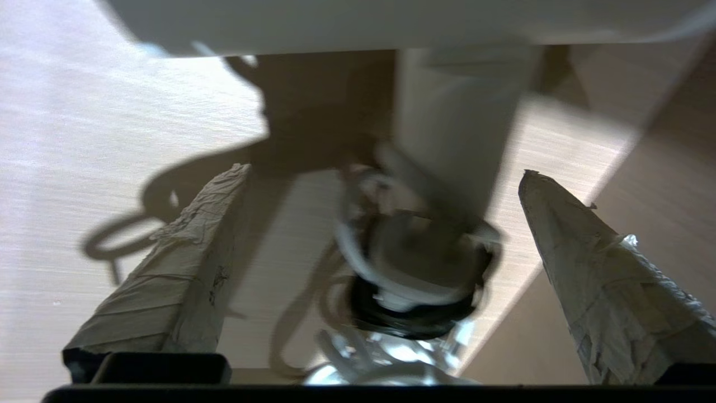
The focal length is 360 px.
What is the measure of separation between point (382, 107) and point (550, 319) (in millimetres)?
133

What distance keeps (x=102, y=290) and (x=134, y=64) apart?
8.8 centimetres

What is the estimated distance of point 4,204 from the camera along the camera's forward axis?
0.11 m

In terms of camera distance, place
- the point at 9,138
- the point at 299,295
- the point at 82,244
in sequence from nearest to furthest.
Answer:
the point at 9,138, the point at 82,244, the point at 299,295

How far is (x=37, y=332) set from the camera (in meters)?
0.14

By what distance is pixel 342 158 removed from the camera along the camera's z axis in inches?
4.87

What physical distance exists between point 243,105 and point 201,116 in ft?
0.04

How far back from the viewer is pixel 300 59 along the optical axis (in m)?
0.11

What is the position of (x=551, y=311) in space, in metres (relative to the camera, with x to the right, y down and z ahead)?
(0.093, 0.054, 0.171)

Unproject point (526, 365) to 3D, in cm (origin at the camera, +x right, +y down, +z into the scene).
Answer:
(8.5, 8.4, 17.9)

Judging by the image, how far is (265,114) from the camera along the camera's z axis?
11.6 centimetres

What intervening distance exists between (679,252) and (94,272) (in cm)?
21.2

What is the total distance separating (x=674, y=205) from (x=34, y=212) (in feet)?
0.72

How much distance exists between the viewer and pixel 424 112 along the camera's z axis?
107 mm

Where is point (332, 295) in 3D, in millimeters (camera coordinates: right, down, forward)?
(-12, 44, 167)

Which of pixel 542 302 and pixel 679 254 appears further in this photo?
pixel 542 302

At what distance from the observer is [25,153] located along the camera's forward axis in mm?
103

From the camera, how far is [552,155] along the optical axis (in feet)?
0.49

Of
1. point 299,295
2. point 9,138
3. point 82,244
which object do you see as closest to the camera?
point 9,138

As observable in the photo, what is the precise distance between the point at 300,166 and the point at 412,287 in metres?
0.06

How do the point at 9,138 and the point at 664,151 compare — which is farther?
the point at 664,151

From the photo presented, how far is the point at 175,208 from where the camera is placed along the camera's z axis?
0.13 m
